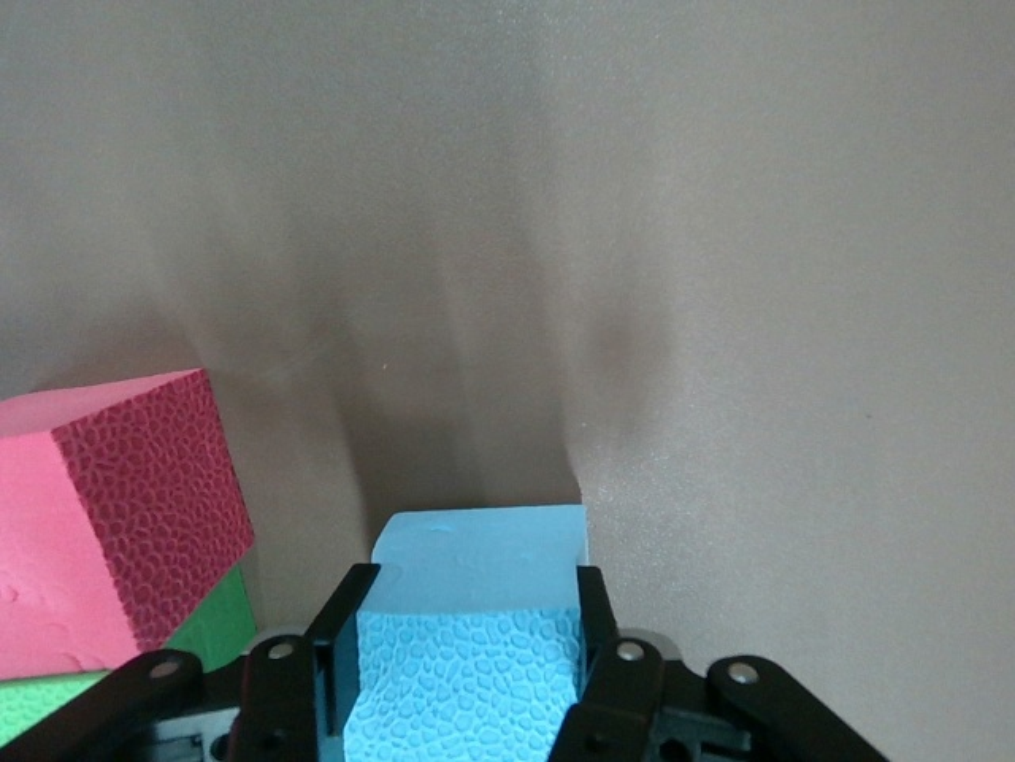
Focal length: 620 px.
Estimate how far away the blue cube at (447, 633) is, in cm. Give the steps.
True span ≈ 5.0 cm
Opposite edges: (356, 633), (582, 633)
Span in pixels = 582 - 356 = 226 px
Distance = focal length * true span / span in pixels = 620 * 5.0 / 226 = 13.7 cm
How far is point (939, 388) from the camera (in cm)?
17.4
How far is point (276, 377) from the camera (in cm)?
18.4
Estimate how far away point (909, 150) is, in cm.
15.9
